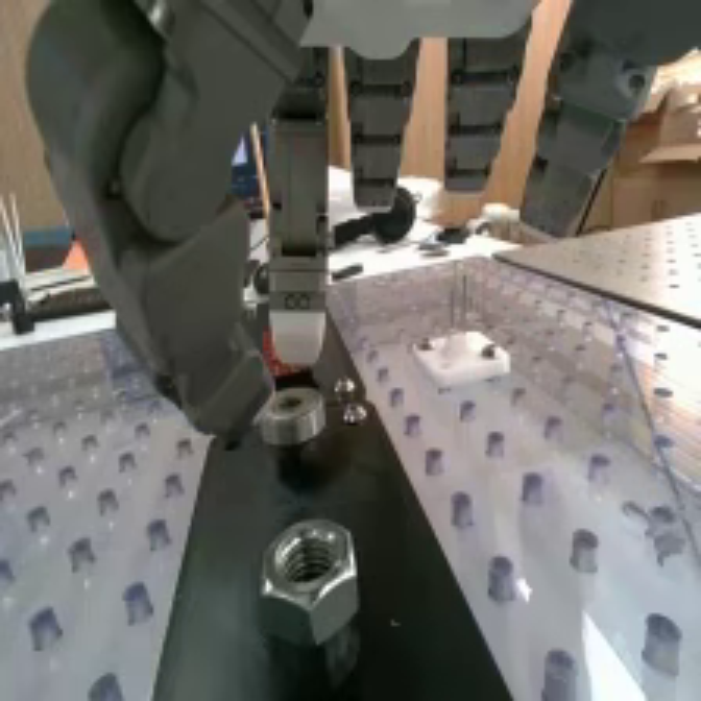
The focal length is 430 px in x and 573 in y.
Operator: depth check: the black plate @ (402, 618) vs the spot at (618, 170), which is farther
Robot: The spot at (618, 170)
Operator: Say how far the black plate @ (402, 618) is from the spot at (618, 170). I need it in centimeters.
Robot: 341.0 centimeters
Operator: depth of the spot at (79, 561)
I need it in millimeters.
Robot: 135 millimeters
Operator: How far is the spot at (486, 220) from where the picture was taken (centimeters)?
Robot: 249.7 centimeters
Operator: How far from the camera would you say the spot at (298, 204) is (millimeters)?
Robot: 137 millimeters
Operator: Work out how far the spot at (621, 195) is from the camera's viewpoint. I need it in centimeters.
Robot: 285.2 centimeters
